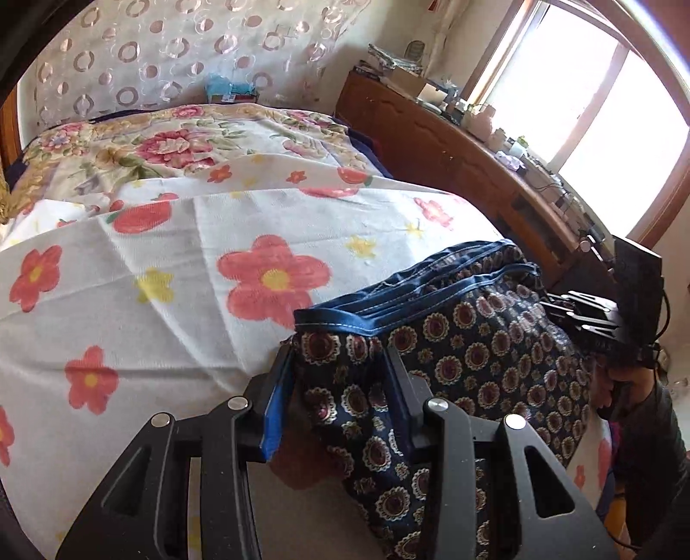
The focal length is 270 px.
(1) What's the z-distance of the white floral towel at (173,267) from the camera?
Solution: ~5.5 in
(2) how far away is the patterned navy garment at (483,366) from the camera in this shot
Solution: ~5.4 in
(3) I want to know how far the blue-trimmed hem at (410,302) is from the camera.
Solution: ~5.6 in
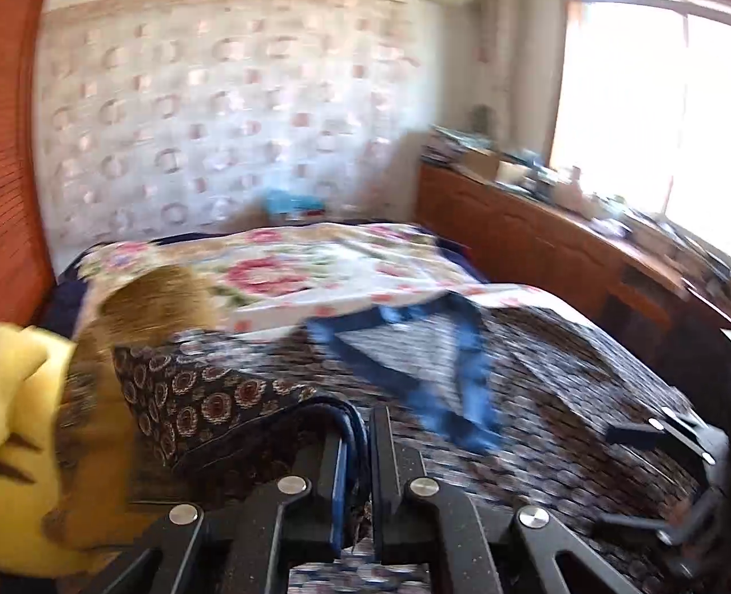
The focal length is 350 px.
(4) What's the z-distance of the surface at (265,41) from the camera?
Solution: ~62.2 in
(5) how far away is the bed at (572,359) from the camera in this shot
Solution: ~16.2 in
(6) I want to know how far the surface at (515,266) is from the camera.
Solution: ~69.0 in
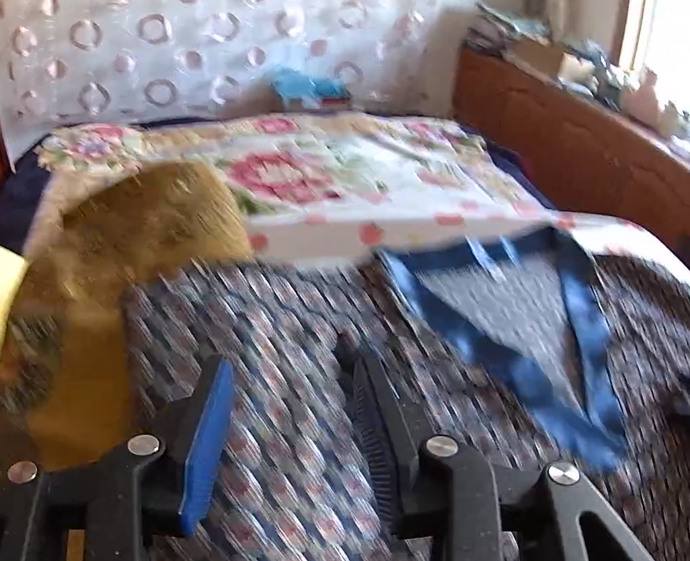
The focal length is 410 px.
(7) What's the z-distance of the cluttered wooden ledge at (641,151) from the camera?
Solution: ~48.3 in
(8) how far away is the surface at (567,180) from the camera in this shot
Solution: ~62.7 in
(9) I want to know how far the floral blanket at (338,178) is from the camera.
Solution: ~41.1 in
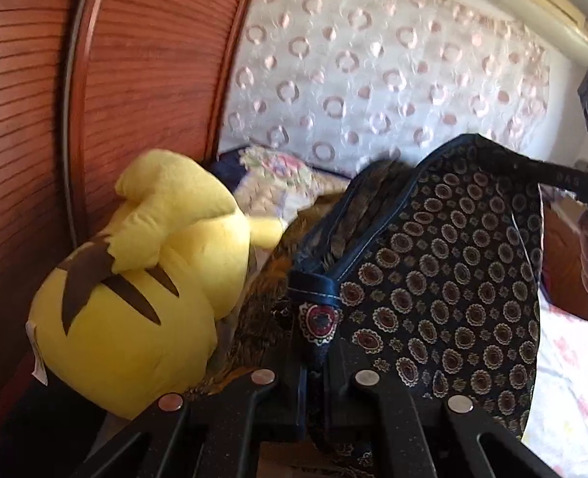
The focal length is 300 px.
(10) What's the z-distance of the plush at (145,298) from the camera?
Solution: ~12.1 in
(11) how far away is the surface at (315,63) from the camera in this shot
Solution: ~69.2 in
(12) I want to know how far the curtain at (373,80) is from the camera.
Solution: ~68.8 in
